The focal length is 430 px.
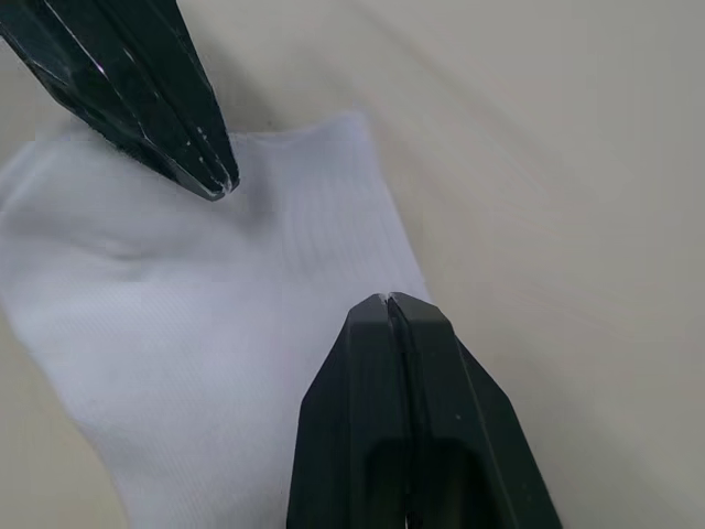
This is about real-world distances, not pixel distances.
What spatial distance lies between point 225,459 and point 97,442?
0.03 meters

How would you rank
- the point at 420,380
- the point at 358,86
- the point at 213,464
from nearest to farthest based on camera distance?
1. the point at 420,380
2. the point at 213,464
3. the point at 358,86

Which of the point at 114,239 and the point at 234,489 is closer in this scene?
the point at 234,489

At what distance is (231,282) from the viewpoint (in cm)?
10.7

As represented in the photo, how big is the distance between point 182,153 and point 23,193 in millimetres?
62

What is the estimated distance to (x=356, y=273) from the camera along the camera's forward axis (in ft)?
0.35

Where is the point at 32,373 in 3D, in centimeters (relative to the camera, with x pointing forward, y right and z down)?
(10.6, -8.0, 2.8)

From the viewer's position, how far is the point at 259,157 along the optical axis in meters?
0.13

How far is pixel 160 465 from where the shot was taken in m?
0.09

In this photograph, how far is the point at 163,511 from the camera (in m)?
0.08

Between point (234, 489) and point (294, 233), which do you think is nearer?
point (234, 489)

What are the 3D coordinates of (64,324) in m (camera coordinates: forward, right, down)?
(0.106, -0.071, 0.016)

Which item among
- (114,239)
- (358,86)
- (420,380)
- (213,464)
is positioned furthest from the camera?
(358,86)

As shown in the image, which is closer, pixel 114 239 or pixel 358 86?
pixel 114 239

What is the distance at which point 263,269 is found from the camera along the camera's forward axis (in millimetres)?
108

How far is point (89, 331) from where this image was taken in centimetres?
10.4

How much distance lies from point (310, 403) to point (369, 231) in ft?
0.19

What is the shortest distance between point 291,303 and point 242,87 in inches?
4.36

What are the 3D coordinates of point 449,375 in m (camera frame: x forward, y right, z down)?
(0.065, 0.015, 0.017)

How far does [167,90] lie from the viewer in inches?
3.45

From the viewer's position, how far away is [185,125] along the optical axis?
89mm

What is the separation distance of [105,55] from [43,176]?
54 millimetres
